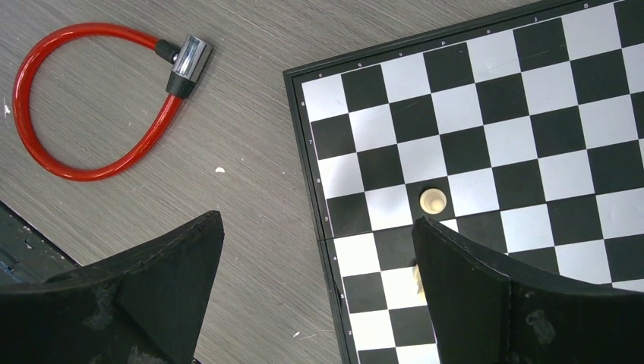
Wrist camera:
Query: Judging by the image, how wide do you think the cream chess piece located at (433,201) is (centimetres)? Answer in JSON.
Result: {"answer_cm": 2}
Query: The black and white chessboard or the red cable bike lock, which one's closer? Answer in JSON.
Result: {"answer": "black and white chessboard"}
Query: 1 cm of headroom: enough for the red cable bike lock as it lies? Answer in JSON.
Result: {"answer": false}
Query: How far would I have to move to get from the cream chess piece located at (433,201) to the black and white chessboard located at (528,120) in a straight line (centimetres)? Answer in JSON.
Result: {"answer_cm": 10}
